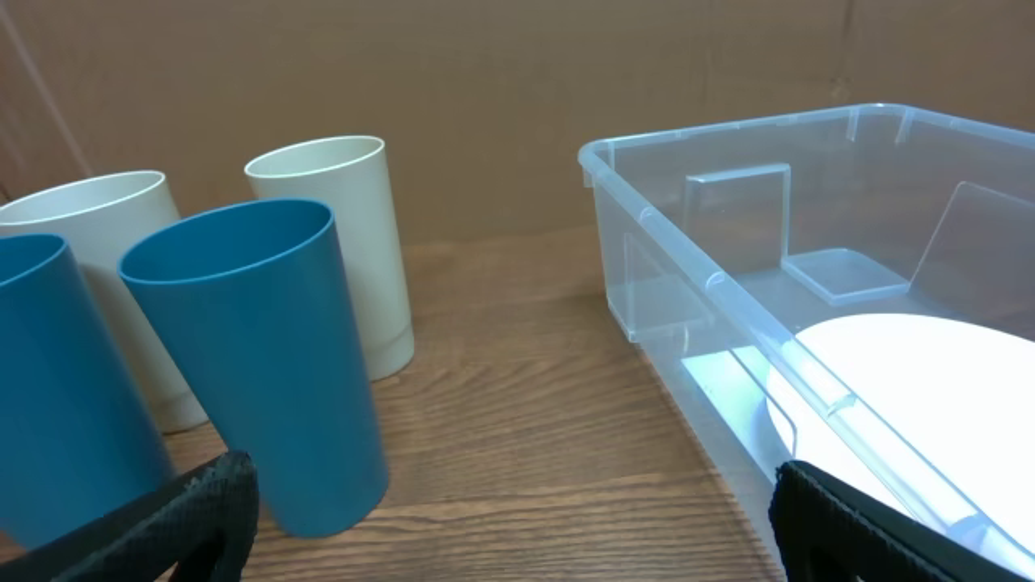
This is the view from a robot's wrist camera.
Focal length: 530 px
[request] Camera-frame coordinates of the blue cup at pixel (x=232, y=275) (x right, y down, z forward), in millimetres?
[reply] (-110, -7, 199)
